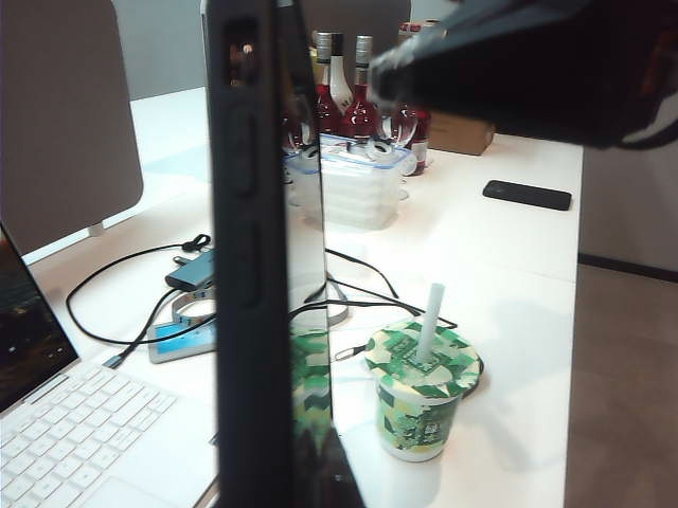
1. Of the dark flat slab at [528, 194] and the point at [621, 189], which is a longer way from the camera?
the point at [621, 189]
2. What depth would a depth sensor at the camera report for the point at [523, 386]?
approx. 498 mm
3. Estimate the camera's range to the black phone at [255, 266].
approx. 59 mm
4. What's the 3D distance the point at [228, 413] to the black phone at [255, 266]?
approx. 19 mm
5. Checking: how far is the point at [178, 165] from my camera right now?
approx. 1077 mm
6. Which one's nearer, the point at [228, 413] or the point at [198, 464]?
the point at [228, 413]
